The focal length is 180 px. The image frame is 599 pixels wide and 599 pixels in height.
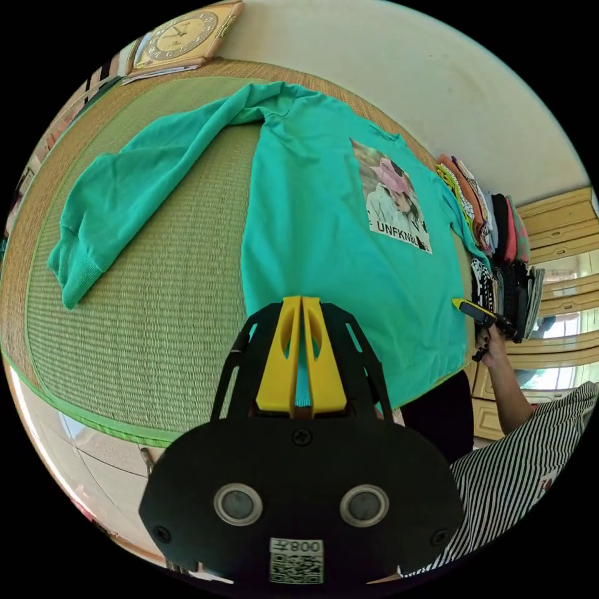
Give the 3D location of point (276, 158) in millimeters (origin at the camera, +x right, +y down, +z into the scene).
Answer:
(-38, -209, 198)

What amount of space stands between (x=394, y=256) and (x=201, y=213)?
30.6 centimetres

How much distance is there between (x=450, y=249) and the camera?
41.0 cm

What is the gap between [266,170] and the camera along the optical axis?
192 mm

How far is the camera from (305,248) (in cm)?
21.1

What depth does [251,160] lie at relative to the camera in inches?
7.53

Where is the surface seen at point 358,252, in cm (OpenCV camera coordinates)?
(8.3, -7.9, 25.0)

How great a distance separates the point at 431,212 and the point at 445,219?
10.0cm

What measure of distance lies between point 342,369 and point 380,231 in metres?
0.288

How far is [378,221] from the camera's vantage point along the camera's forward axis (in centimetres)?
28.1

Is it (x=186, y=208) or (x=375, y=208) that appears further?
(x=375, y=208)

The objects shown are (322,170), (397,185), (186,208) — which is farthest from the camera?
(397,185)

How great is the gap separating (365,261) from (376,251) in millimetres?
34

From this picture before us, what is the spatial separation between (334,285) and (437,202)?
565 millimetres

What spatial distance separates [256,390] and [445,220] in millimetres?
693

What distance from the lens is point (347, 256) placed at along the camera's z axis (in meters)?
0.241

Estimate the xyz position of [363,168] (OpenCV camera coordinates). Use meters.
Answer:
(0.124, -0.280, 0.285)

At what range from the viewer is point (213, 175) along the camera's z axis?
17.0 cm

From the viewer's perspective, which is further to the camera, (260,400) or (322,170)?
(322,170)

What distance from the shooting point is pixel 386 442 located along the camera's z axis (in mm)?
43

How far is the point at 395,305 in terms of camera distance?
268mm

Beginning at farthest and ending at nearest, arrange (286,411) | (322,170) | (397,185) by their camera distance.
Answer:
(397,185) > (322,170) > (286,411)

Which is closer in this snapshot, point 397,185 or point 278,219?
point 278,219
